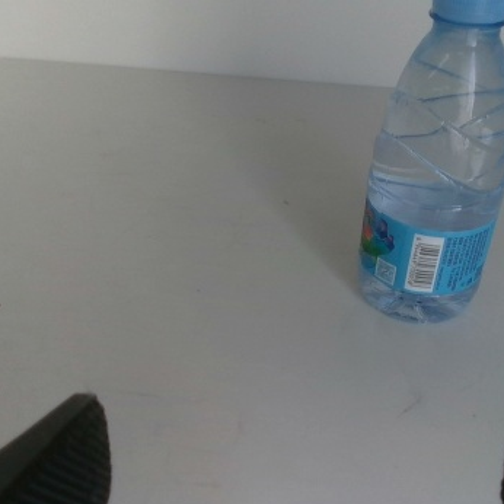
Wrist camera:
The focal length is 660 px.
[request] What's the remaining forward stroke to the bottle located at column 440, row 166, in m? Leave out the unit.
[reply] 0.183
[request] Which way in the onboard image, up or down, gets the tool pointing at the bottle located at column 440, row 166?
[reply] up
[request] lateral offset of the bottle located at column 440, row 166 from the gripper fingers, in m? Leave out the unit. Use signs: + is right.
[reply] 0.065
